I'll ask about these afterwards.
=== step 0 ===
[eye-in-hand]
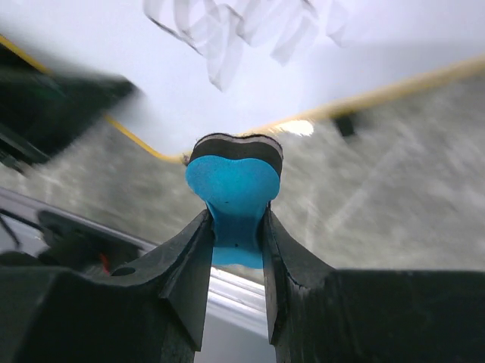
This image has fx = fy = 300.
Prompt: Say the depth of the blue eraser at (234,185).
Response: about 11.8 cm

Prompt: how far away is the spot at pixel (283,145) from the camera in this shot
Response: about 28.8 cm

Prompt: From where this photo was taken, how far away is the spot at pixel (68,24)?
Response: about 17.8 cm

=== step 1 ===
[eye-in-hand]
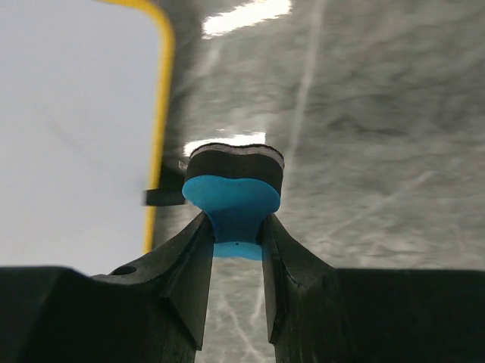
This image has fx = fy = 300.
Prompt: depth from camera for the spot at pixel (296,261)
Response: about 8.4 cm

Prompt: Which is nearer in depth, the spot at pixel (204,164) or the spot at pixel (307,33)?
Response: the spot at pixel (204,164)

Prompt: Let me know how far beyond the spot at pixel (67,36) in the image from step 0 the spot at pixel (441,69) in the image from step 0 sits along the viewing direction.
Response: about 3.3 cm

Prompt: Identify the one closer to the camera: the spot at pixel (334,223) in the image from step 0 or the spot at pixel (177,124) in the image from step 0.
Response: the spot at pixel (177,124) in the image from step 0

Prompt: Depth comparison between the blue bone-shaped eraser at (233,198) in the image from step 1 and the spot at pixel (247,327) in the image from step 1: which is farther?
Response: the spot at pixel (247,327) in the image from step 1

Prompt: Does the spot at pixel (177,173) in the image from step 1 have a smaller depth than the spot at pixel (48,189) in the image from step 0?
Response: yes

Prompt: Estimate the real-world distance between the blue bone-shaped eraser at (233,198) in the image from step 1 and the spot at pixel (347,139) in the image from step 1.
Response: about 9.7 cm

